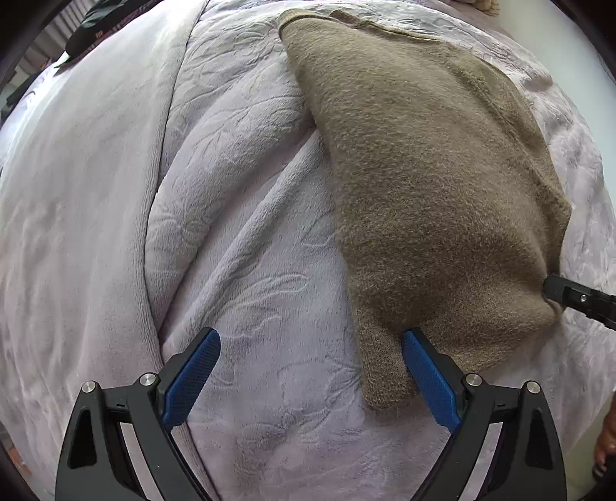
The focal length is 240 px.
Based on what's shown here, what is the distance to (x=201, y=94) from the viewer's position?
191mm

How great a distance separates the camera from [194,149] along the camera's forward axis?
0.17 metres

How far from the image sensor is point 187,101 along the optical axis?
0.19 meters

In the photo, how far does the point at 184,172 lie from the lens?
0.549ft

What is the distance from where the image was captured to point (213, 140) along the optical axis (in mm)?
168

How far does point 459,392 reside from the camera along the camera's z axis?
2.36 inches

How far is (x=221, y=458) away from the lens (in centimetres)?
13.7

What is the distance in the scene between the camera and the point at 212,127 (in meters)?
0.17
